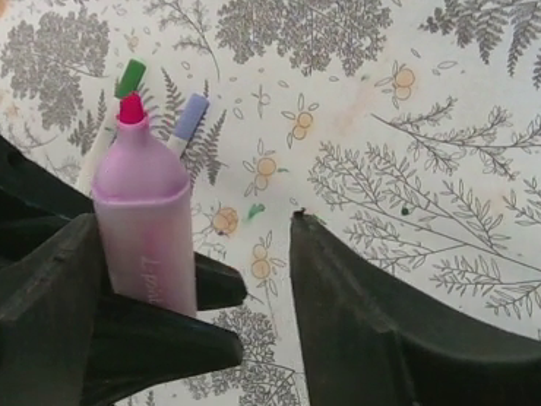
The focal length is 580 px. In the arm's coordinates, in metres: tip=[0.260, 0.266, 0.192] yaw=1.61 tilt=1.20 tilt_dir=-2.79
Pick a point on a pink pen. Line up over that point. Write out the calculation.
Pink pen: pixel (141, 189)
Where the gripper would land: (196, 229)
Error right in the picture ≈ 0.002 m
Error up in the picture ≈ 0.008 m
Picture right, in the arm's axes = (cos(yaw), sin(yaw)) = (cos(1.61), sin(1.61)) = (-0.039, 0.999)
Picture up, in the arm's axes = (-sin(yaw), cos(yaw)) = (-0.999, -0.039)
Move = error right · picture right + error up · picture up = 0.002 · (-0.039, 0.999) + 0.008 · (-0.999, -0.039) = (-0.008, 0.002) m
Goal = tip + move = (0.260, 0.266) + (-0.008, 0.002) = (0.252, 0.268) m
Length of the move = √((-0.008)² + 0.002²) = 0.008 m
Lined up to begin with (within 0.02 m)? 0.008 < 0.02, so yes
